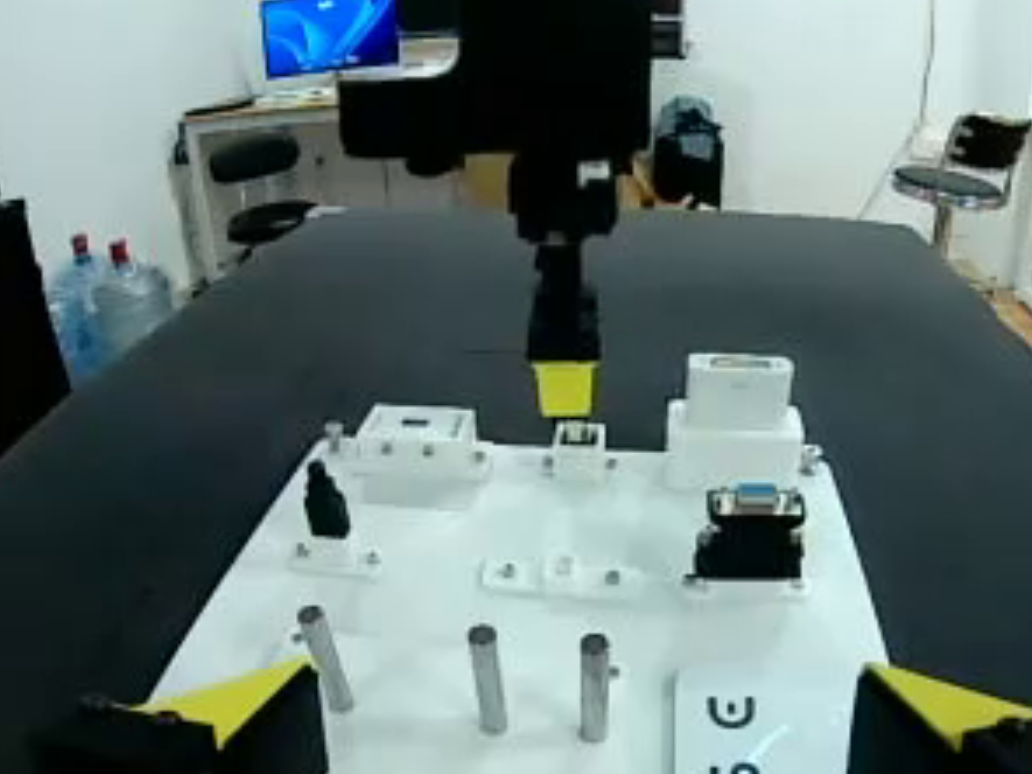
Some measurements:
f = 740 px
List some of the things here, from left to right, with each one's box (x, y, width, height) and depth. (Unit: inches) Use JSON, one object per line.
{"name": "black stool", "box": [206, 133, 109, 119], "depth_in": 82.4}
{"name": "metal peg", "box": [297, 606, 56, 108], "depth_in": 7.8}
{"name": "white plastic block", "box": [336, 406, 154, 74], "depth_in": 12.9}
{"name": "metal peg", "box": [469, 623, 38, 112], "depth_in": 7.5}
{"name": "metal peg", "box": [581, 634, 31, 108], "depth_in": 7.6}
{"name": "white plastic block", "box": [665, 399, 140, 91], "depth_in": 12.6}
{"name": "black stool", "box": [892, 116, 140, 147], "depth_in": 74.4}

